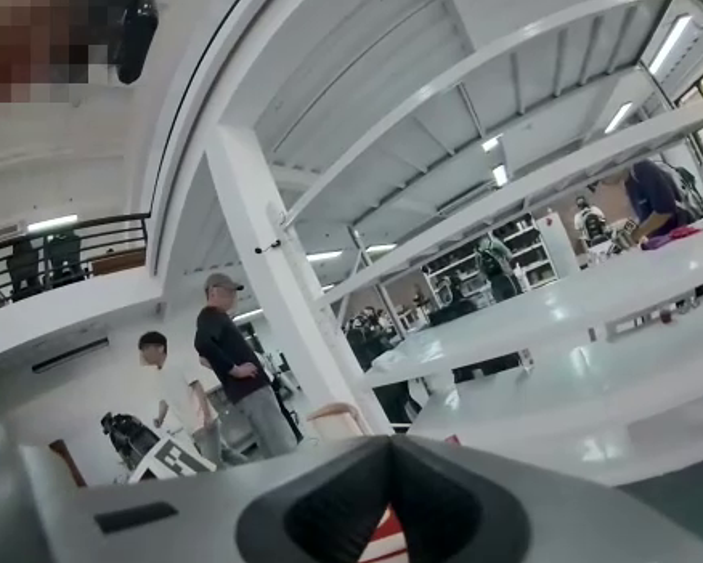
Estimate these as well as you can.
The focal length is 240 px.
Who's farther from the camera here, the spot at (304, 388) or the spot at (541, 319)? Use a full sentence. Comparing how far the spot at (304, 388) and the spot at (541, 319) are from the camera, the farther is the spot at (304, 388).
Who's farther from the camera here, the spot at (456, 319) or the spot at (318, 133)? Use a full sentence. Comparing how far the spot at (456, 319) and the spot at (318, 133) are from the camera, the farther is the spot at (318, 133).
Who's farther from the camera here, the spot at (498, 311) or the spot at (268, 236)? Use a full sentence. Comparing how far the spot at (498, 311) and the spot at (268, 236) are from the camera, the farther is the spot at (268, 236).
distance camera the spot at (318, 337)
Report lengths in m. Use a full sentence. Relative to the camera, the spot at (318, 337) sits at a depth of 1.145m.
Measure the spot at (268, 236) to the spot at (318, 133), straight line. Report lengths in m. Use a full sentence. Measured point to point, the spot at (268, 236) and the spot at (318, 133) are 1.384m apart.
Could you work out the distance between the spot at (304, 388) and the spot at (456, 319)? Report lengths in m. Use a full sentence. The real-world distance between the spot at (304, 388) and the spot at (456, 319) is approximately 0.943m.
